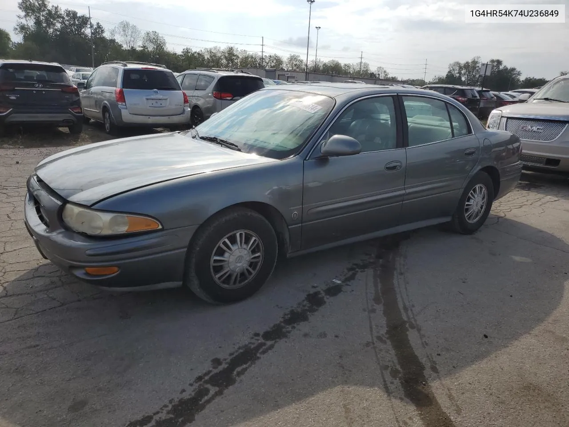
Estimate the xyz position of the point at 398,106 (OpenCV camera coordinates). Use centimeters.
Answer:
(111, -103, 418)

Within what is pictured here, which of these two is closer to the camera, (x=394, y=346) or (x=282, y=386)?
(x=282, y=386)

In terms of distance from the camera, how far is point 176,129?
1252 cm

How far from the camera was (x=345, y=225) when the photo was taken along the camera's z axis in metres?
3.78

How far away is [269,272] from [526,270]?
2.62 meters

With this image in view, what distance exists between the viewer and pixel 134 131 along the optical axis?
1139 cm

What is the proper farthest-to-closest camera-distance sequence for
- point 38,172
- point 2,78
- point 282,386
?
point 2,78, point 38,172, point 282,386

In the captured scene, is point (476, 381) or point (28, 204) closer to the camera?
point (476, 381)

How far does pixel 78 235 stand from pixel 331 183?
1.92 m

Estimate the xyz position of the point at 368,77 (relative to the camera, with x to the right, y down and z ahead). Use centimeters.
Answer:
(1395, -2269, 7188)

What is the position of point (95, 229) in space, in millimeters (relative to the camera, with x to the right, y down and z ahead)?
(-1173, 101, 2684)

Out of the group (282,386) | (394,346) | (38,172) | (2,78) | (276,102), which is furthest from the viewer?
(2,78)

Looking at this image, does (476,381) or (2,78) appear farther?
(2,78)

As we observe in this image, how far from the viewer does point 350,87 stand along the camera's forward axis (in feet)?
14.0

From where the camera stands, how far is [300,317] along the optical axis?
316 cm

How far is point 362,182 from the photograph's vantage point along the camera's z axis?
3.76 m

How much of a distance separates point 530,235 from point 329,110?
3.19 m

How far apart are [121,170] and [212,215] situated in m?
0.77

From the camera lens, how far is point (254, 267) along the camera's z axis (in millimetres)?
3305

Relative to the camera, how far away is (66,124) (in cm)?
969

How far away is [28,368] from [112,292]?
0.68 metres

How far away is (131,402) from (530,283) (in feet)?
11.4

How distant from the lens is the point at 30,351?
262cm
